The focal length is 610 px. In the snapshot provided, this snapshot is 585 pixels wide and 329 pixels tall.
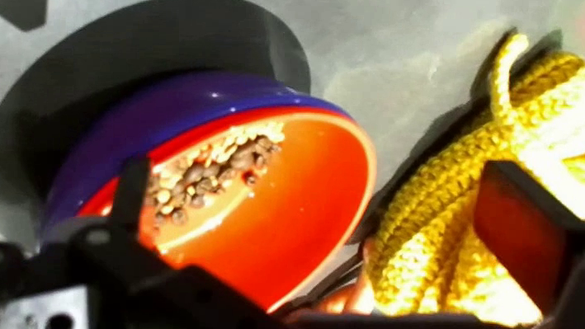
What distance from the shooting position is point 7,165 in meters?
0.213

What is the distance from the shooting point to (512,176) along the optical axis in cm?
15.5

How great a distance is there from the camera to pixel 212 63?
23.8 cm

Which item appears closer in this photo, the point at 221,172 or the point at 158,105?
the point at 158,105

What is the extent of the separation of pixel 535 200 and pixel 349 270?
0.291 meters

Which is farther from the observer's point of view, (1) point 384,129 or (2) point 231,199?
(1) point 384,129

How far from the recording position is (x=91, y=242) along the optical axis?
10.9 centimetres

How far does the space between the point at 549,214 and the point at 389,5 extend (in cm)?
15.6

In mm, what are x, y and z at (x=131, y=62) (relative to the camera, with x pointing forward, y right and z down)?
(214, -59, -37)

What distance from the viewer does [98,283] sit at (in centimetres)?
10.3

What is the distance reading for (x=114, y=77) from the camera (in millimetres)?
214

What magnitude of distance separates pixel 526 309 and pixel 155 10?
0.264 meters

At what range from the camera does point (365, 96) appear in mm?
311

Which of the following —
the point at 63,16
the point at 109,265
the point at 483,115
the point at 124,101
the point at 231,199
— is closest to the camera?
the point at 109,265

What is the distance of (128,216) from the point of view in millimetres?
122

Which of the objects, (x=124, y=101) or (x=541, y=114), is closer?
(x=124, y=101)

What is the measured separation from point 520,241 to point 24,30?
15.2 cm

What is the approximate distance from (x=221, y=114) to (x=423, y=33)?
0.144 m

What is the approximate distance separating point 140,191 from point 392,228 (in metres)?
0.260

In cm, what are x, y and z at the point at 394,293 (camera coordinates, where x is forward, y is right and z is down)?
(36.5, 5.7, 7.3)

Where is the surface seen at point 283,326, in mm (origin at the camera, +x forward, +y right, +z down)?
(88, -2, 23)

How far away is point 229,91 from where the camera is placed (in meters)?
0.207

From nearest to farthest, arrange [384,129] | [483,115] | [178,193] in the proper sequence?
[178,193] → [384,129] → [483,115]
